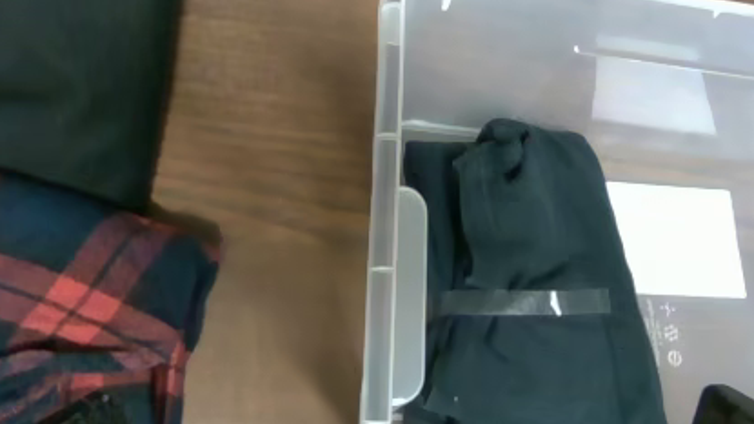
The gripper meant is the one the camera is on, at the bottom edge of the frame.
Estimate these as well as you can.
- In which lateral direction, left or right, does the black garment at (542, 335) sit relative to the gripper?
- The black garment at (542, 335)? right.
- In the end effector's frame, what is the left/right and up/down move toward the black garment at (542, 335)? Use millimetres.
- Shift 73 mm right and 117 mm down.
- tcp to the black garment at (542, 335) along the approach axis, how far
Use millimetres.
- It's 170 mm.
